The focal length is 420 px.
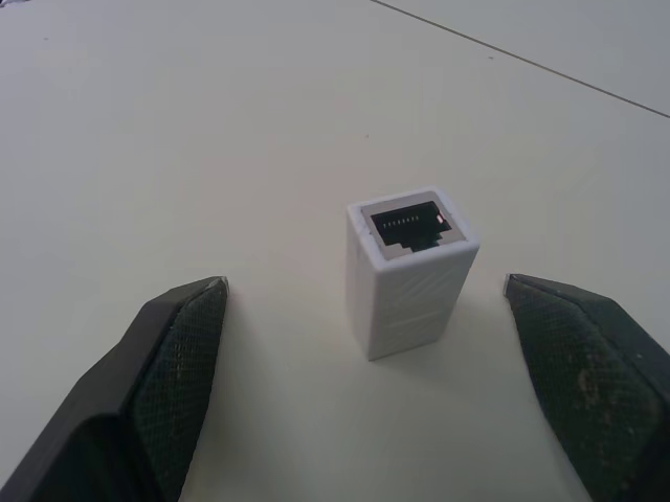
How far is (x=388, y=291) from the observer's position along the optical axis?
0.265ft

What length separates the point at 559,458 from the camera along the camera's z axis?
0.084 m

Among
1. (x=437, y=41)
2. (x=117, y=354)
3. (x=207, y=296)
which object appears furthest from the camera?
(x=437, y=41)

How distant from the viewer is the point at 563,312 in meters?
0.076

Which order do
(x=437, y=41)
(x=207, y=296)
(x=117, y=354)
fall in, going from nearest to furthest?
(x=117, y=354), (x=207, y=296), (x=437, y=41)

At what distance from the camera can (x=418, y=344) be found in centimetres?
9.6

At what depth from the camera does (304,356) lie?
9.6 centimetres

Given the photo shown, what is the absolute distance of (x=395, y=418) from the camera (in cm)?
8.9

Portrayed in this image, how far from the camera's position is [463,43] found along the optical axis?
19.0 cm

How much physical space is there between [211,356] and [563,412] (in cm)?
7.0

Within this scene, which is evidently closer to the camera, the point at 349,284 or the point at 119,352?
the point at 119,352

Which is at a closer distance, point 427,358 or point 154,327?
point 154,327

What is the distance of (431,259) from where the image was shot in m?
0.077

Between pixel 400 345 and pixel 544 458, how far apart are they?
0.037m

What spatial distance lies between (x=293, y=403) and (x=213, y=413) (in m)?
0.017

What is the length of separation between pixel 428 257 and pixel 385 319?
0.016 metres

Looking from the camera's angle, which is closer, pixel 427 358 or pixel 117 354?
pixel 117 354

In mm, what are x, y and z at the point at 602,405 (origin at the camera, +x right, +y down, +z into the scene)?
(43, 24, 65)

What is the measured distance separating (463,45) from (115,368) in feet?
0.637

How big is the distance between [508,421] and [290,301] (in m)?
0.056

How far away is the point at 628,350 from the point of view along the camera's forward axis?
0.203ft

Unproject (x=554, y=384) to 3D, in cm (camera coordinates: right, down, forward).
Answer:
(4.2, 2.6, 7.9)

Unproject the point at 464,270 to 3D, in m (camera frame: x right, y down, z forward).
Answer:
(0.025, 0.003, 0.081)
